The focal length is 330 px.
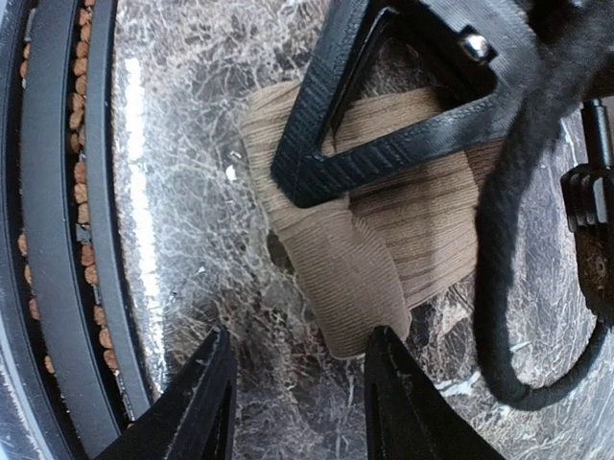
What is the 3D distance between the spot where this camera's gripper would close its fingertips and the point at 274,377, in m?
0.042

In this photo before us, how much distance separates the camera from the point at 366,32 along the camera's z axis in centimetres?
7.2

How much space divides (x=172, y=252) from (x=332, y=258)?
0.054 meters

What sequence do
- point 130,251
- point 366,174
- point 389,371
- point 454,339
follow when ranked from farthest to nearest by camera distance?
1. point 454,339
2. point 130,251
3. point 366,174
4. point 389,371

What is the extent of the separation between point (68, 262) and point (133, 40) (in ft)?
0.281

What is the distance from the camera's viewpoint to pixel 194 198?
10.7 cm

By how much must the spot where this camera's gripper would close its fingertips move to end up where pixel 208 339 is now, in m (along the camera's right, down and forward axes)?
(-0.021, -0.005, -0.010)

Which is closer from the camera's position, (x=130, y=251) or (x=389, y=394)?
(x=389, y=394)

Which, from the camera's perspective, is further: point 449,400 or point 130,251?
point 449,400

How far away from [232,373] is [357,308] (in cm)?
4.1

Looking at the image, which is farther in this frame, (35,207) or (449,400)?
(449,400)

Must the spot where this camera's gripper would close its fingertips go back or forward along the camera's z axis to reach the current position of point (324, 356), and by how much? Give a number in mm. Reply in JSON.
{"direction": "forward", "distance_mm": 37}

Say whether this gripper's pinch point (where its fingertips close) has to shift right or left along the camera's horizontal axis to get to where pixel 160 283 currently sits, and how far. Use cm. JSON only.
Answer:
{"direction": "left", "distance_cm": 4.8}

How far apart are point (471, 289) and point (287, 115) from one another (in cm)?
10.7

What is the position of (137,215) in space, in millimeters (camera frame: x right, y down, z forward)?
(-54, -5, 103)

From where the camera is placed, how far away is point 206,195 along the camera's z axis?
0.353 feet

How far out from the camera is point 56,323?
0.317 ft

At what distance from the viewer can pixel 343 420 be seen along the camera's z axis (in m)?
0.120

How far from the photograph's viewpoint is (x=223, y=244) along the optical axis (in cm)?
10.9

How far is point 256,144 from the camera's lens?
0.305 ft

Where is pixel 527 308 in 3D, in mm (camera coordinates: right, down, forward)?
(119, 40, 138)

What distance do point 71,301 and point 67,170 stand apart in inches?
1.88

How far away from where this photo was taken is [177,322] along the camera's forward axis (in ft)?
0.349

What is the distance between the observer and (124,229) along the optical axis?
10.2cm

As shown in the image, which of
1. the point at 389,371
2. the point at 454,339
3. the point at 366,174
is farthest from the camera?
the point at 454,339

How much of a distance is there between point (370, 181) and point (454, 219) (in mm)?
45

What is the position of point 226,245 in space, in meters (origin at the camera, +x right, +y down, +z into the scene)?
(-0.024, 0.005, 0.109)
